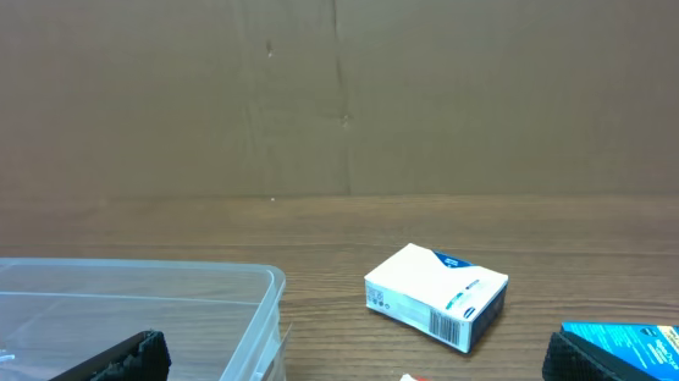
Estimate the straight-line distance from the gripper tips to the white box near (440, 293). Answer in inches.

10.3 inches

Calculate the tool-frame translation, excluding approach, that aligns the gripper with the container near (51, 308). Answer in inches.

10.6 inches to the left, then 6.1 inches down

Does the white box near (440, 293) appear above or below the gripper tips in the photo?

above

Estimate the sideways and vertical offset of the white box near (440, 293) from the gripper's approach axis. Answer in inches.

3.0 inches to the right, then 5.4 inches down

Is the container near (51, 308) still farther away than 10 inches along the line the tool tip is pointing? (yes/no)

no

